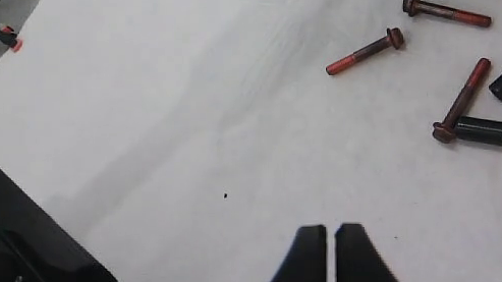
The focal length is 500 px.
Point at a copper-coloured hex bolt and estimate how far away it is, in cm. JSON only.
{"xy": [414, 6], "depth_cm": 42.9}
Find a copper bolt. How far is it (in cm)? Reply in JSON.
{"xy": [394, 38], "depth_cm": 42.6}
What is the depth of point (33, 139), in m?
0.61
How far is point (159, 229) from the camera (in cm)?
47.9
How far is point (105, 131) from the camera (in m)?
0.56
